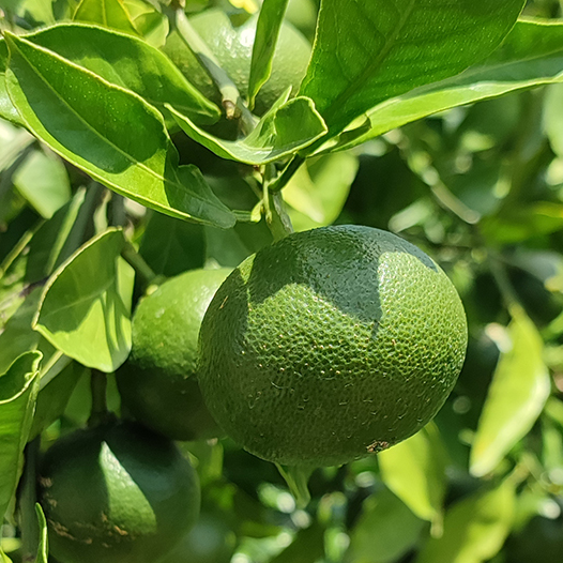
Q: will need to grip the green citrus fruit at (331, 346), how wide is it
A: Approximately 0.052 meters.
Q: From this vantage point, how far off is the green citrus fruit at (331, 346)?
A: Approximately 0.266 meters.
